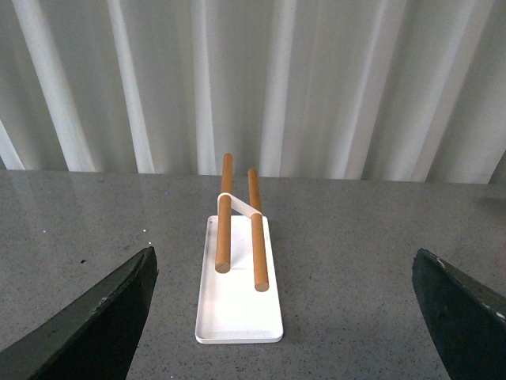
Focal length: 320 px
the white tray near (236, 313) ahead of fingertips along the approach axis = 19.7 cm
claw alignment to the white tray = 3.0 cm to the left and 26.4 cm down
